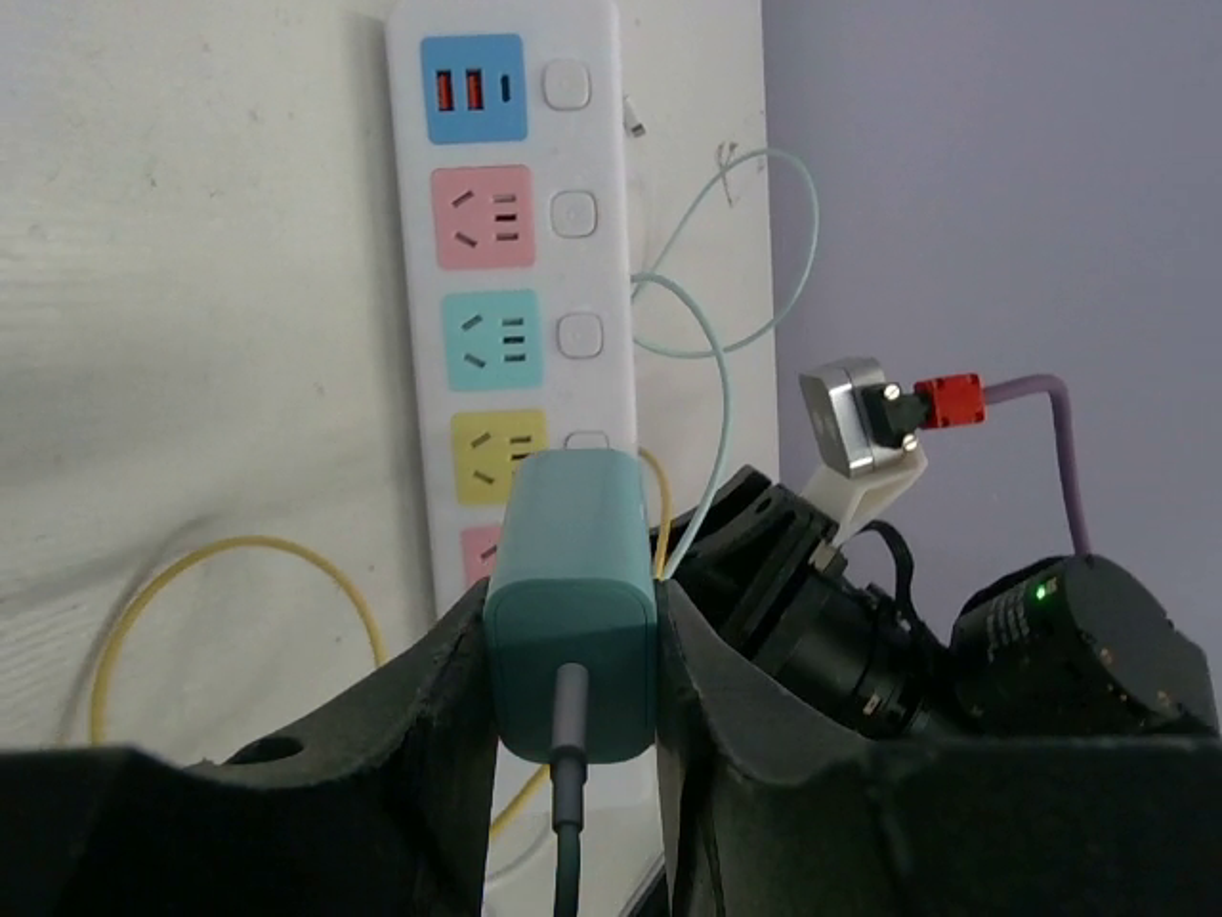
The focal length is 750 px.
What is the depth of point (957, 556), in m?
0.67
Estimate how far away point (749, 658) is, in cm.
26.3
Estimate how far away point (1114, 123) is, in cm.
53.8
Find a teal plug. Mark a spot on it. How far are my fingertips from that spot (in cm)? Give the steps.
Where the fingertips would meet: at (582, 587), depth ≈ 14.8 cm
Teal plug: at (569, 593), depth ≈ 11.1 cm
Forward = object depth - fingertip depth = 11.1 - 14.8 = -3.7 cm
Right of the fingertips ≈ 0.0 cm
Down from the fingertips ≈ -0.5 cm
Distance = √(forward² + right² + down²) = √((-3.7)² + 0.0² + (-0.5)²) = 3.7 cm
